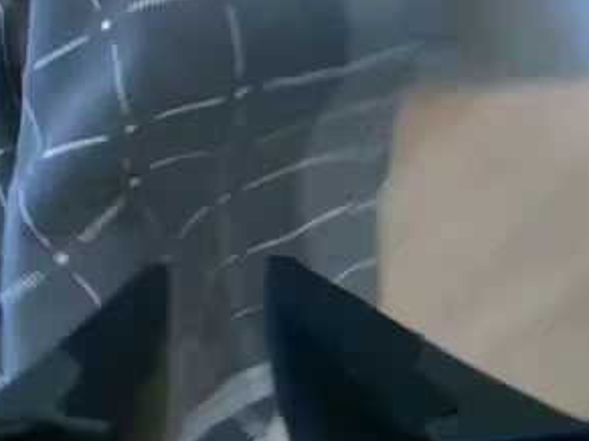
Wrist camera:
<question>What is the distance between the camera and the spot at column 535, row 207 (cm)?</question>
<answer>Around 31.9 centimetres.</answer>
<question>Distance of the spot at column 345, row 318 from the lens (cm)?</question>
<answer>Around 8.4 centimetres.</answer>
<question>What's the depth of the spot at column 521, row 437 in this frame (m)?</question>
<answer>Around 0.051 metres.</answer>
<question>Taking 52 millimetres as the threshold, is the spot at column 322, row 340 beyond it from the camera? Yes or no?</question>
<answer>Yes.</answer>
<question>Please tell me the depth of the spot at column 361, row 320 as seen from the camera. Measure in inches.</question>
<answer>Around 3.3 inches.</answer>
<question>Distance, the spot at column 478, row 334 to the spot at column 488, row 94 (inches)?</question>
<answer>Around 4.3 inches.</answer>
